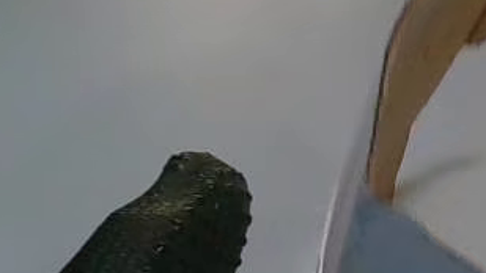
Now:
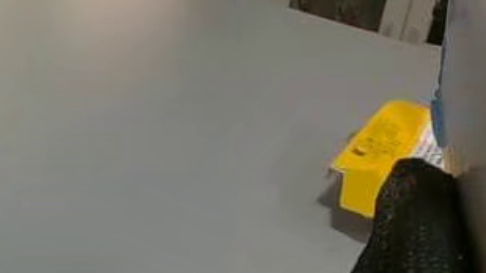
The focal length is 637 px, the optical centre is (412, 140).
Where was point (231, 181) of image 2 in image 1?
out of view
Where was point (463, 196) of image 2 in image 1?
on the gripper
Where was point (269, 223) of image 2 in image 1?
out of view
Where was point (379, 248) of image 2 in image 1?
on the gripper
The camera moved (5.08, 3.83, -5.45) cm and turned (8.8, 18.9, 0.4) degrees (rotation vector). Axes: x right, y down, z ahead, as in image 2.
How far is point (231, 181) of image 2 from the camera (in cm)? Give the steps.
Match in image 1: out of view, so can't triangulate
Depth by eye ≈ 36.6 cm
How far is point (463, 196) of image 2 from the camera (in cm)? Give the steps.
Match in image 1: it moves with the camera, so can't triangulate
Depth by eye ≈ 7.9 cm
